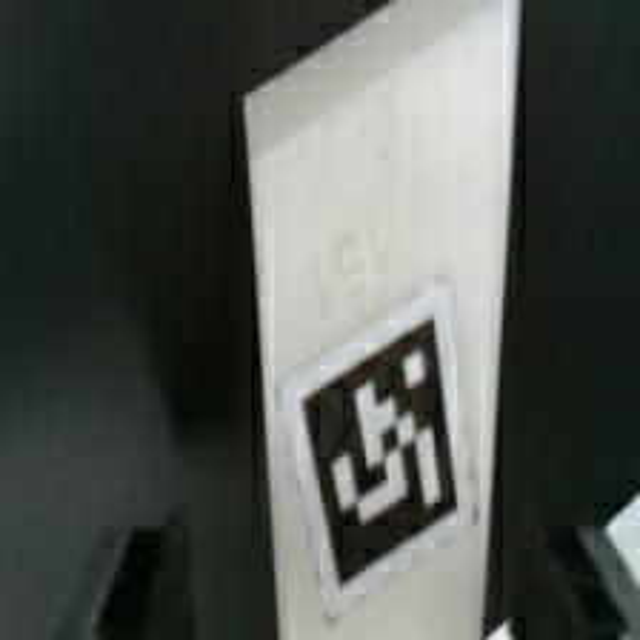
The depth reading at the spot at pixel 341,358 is 6.2 cm.
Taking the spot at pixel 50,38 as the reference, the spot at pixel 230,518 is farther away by 2.7 cm.
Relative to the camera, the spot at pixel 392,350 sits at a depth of 6.3 cm.
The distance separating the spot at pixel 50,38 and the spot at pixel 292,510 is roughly 6.2 cm.
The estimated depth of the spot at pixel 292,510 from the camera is 6.6 cm.
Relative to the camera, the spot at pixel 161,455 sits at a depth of 9.8 cm.
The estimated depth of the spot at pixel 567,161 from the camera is 10.0 cm.
